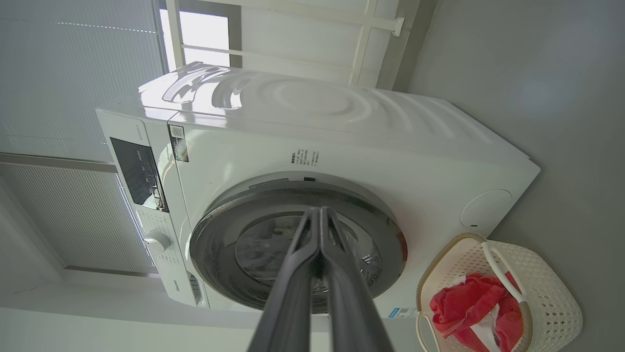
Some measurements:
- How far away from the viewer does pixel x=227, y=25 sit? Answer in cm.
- I'd estimate 108 cm.
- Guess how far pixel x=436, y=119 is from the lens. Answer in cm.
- It's about 55 cm away.
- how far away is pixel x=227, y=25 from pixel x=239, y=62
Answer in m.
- I'd say 0.16 m.
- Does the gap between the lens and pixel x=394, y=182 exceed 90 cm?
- No.
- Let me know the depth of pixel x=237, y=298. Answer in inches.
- I'd estimate 24 in.
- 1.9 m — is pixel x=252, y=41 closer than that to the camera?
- Yes.
